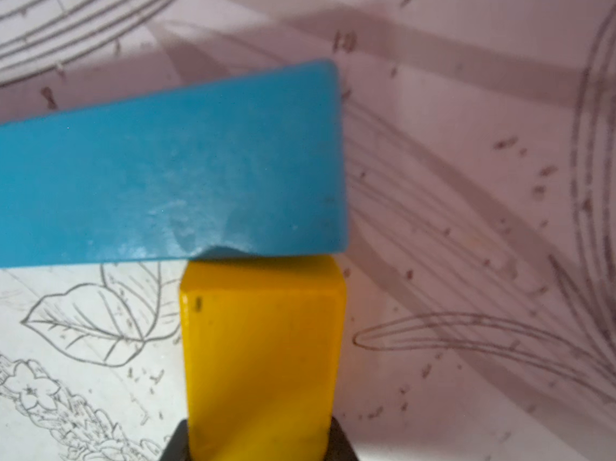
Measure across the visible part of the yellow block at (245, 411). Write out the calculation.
Real span ≈ 2.9 cm
Edges: (188, 414), (331, 408)
Span in pixels = √((331 − 188)² + (414 − 408)²) = 143 px
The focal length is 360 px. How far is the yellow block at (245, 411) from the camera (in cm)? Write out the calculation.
Depth = focal length × real span ÷ span in pixels = 360 × 2.9 ÷ 143 = 7.3 cm
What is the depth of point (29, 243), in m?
0.079
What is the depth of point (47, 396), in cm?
12.1
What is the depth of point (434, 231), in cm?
7.5
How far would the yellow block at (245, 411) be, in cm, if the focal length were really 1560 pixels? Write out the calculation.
Depth = focal length × real span ÷ span in pixels = 1560 × 2.9 ÷ 143 = 31.6 cm
